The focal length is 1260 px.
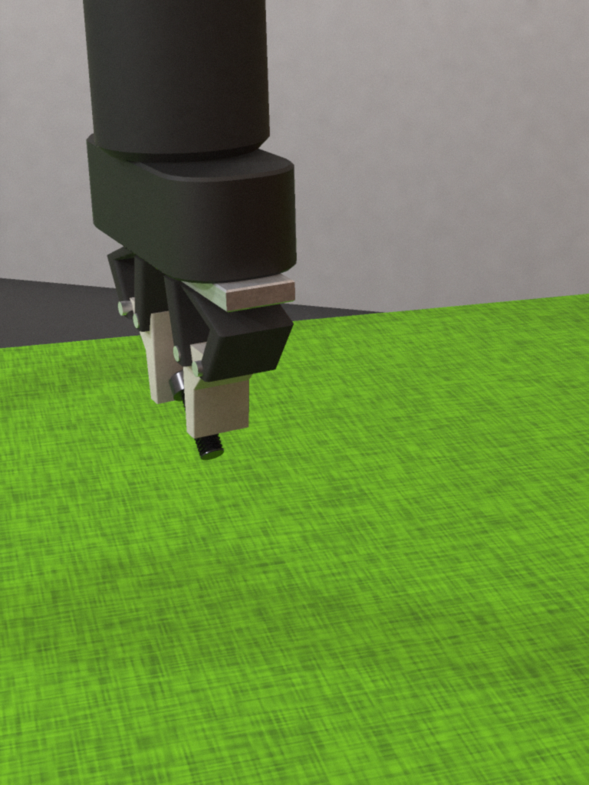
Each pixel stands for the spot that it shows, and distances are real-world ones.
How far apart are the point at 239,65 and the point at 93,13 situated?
4.1cm

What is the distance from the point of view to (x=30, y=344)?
11.830ft

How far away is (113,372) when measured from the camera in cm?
87.9

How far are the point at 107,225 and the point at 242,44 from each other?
7.4 centimetres

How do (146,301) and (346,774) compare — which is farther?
(346,774)

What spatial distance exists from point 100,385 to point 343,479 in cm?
21.6

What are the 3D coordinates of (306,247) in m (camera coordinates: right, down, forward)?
(0.037, -0.444, 3.871)

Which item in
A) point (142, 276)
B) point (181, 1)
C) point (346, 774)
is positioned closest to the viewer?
point (181, 1)

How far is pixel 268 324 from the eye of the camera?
339mm

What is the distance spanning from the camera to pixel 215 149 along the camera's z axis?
341 millimetres

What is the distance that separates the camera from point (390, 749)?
496 millimetres

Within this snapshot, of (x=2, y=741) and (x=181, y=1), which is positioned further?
(x=2, y=741)

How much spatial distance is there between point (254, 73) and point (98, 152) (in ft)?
0.194

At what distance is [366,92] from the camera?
3.644 meters

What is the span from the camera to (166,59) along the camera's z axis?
1.083 ft

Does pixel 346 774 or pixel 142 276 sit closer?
pixel 142 276

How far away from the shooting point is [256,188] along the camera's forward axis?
326mm

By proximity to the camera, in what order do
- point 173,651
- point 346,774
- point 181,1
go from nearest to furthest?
point 181,1
point 346,774
point 173,651

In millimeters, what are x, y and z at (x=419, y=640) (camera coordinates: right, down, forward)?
(56, 112, 567)

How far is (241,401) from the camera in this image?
0.375 meters

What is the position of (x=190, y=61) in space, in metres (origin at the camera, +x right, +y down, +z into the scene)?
(-0.027, -0.087, 0.331)

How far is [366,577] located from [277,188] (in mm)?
325

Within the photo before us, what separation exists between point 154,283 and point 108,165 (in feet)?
0.126
